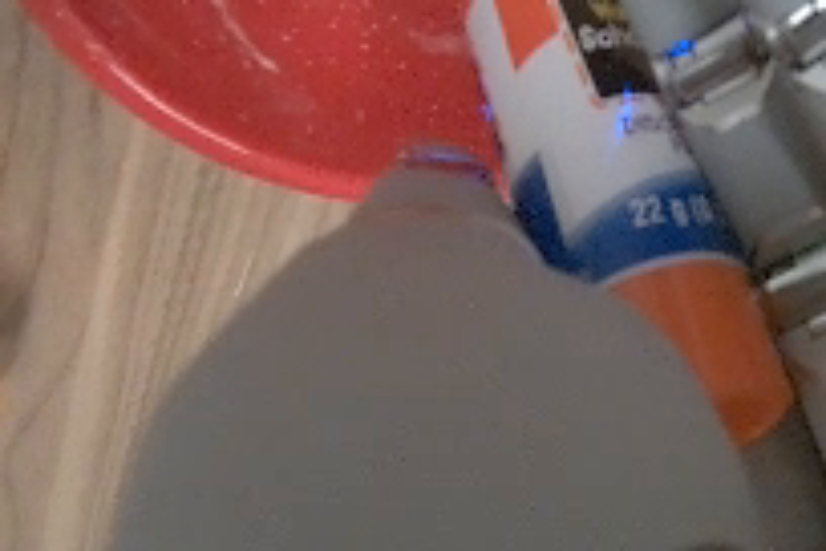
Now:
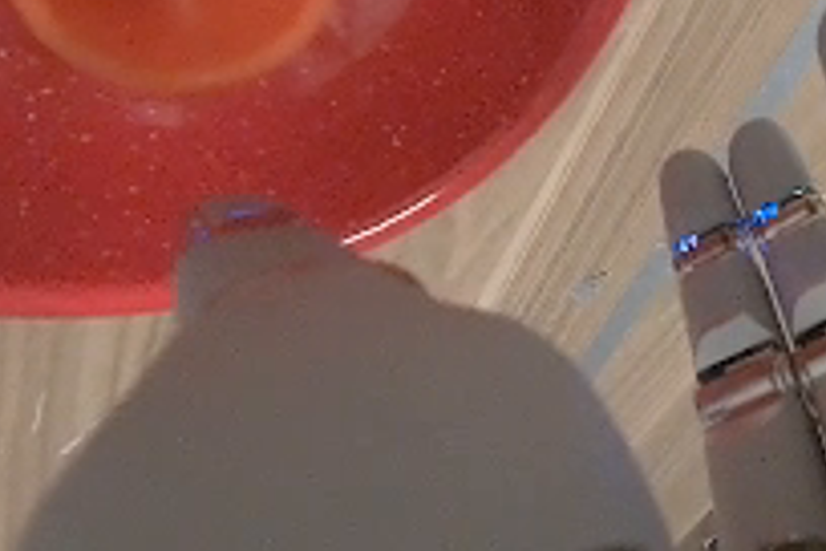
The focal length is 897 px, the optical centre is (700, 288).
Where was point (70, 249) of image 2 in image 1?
[324, 107]
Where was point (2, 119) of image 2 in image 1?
out of view
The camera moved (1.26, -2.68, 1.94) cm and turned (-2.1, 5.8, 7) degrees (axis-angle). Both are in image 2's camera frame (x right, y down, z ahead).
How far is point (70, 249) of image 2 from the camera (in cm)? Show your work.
In image 1: (324, 107)
Lens distortion: small, but non-square pixels can throw off triangulation
Estimated depth ≈ 17.8 cm
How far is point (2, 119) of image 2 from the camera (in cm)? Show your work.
In image 1: out of view, so can't triangulate
Estimated depth ≈ 17.4 cm
